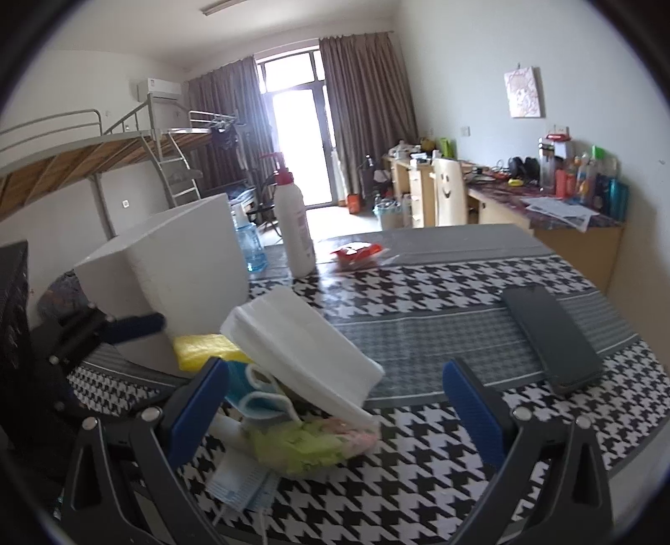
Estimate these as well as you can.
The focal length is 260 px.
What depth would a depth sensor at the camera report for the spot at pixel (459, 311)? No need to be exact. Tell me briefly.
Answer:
Roughly 1 foot.
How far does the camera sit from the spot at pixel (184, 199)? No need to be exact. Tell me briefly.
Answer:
I'd say 8 feet.
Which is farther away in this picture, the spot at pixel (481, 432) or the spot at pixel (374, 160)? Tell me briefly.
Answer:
The spot at pixel (374, 160) sits farther back.
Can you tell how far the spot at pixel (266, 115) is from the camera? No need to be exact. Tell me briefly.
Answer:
The camera is 10 feet from the spot at pixel (266, 115).
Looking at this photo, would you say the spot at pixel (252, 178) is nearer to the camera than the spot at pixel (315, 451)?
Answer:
No.
